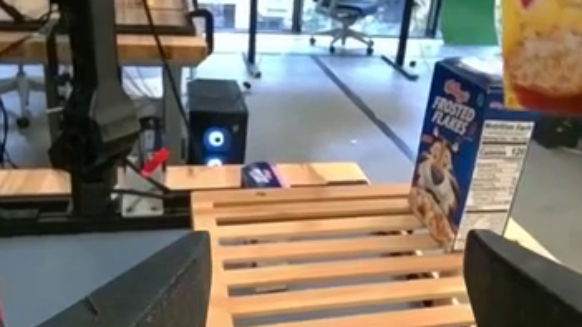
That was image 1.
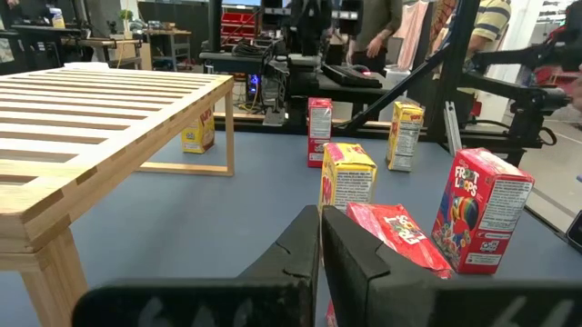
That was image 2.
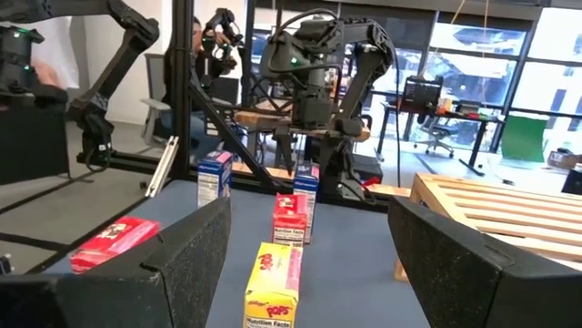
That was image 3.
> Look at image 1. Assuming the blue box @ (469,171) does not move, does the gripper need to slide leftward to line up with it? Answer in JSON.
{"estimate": false}
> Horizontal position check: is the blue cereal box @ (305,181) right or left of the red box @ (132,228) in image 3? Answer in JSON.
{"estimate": "right"}
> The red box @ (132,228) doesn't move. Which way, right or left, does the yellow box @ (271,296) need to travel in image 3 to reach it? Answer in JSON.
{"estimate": "left"}
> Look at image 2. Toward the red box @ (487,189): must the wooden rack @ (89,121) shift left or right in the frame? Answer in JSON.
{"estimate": "right"}
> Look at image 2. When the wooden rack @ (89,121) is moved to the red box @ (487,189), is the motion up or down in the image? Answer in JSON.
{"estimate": "down"}
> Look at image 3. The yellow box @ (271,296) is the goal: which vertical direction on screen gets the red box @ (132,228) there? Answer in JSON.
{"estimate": "down"}
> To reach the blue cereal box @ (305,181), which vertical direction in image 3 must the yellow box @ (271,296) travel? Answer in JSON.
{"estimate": "up"}
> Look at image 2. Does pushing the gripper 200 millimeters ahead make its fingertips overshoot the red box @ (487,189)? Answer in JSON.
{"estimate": true}
